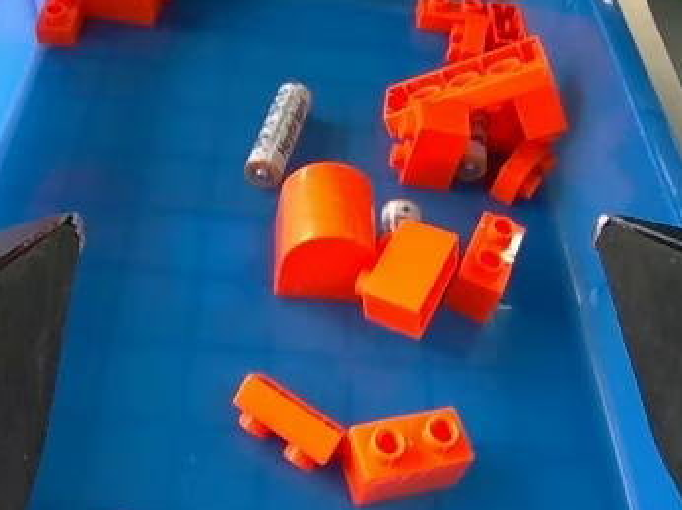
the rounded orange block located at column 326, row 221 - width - 0.03 meters
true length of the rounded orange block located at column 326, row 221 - 0.04 meters
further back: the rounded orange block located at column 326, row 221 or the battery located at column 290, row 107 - the battery
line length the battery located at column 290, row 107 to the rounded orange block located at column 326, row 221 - 0.07 meters
